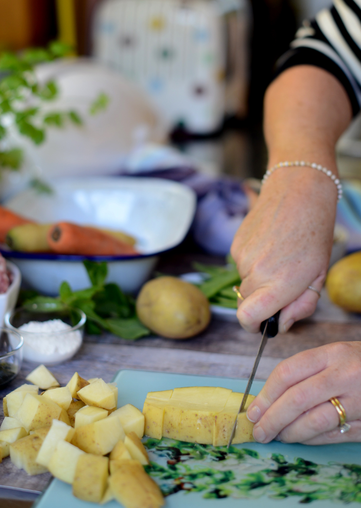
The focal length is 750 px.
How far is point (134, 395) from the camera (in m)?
0.68
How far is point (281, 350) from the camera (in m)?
0.77
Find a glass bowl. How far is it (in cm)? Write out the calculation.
Location: (49, 333)
Endpoints: (5, 322), (82, 339)
Span in pixels = √((82 - 5)² + (339 - 322)²) = 79 px
Actual span ≈ 7.6 cm
Distance = focal length × actual span / span in pixels = 750 × 7.6 / 79 = 72.2 cm
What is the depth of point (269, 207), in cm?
72.0
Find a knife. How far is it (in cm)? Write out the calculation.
Location: (266, 334)
Endpoints: (227, 446), (278, 310)
Span in pixels = √((278 - 227)² + (446 - 310)²) = 145 px
Actual span ≈ 13.3 cm
Distance = focal length × actual span / span in pixels = 750 × 13.3 / 145 = 68.8 cm
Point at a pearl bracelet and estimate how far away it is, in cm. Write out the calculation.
Location: (309, 165)
Endpoints: (267, 170), (339, 180)
Span in pixels = √((339 - 267)² + (180 - 170)²) = 73 px
Actual span ≈ 7.1 cm
Distance = focal length × actual span / span in pixels = 750 × 7.1 / 73 = 72.9 cm
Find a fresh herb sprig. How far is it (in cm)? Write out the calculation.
Location: (98, 304)
Endpoints: (32, 297), (149, 331)
Span in pixels = √((149 - 32)² + (331 - 297)²) = 122 px
Actual span ≈ 12.9 cm
Distance = focal length × actual span / span in pixels = 750 × 12.9 / 122 = 79.3 cm
